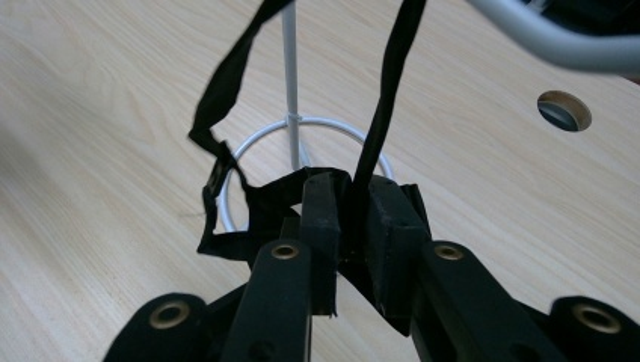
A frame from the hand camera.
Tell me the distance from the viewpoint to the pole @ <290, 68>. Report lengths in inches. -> Estimated at 6.0 inches.
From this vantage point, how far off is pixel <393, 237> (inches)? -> 2.8 inches or so.
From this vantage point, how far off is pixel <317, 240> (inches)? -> Roughly 2.9 inches.
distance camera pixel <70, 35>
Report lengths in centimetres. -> Close to 32.7 centimetres.
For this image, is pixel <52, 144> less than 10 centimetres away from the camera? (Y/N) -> N
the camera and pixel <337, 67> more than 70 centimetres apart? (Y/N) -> N
